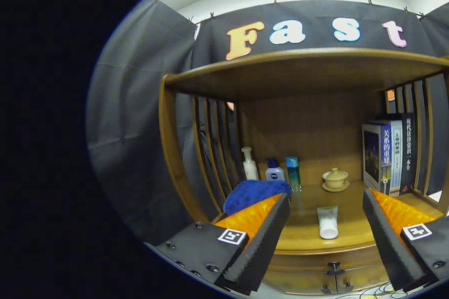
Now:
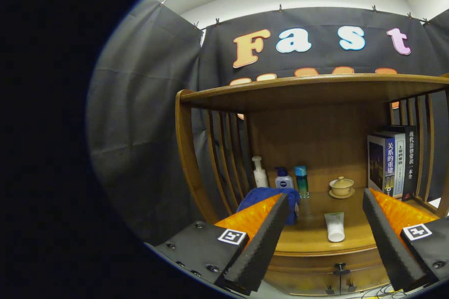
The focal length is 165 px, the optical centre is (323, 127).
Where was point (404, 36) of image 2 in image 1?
[400, 29]
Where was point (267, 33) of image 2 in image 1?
[261, 26]
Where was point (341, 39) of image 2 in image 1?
[335, 30]
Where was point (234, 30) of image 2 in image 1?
[228, 23]
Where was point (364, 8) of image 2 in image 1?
[359, 2]
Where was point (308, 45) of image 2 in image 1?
[302, 36]
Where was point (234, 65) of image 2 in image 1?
[227, 57]
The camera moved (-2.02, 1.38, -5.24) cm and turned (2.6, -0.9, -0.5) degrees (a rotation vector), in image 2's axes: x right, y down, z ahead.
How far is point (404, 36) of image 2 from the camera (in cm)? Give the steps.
In image 1: (400, 29)
Lens distortion: too large to triangulate
Depth ≈ 96.9 cm
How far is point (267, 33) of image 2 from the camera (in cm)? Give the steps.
In image 1: (261, 26)
Lens distortion: too large to triangulate
Depth ≈ 89.5 cm
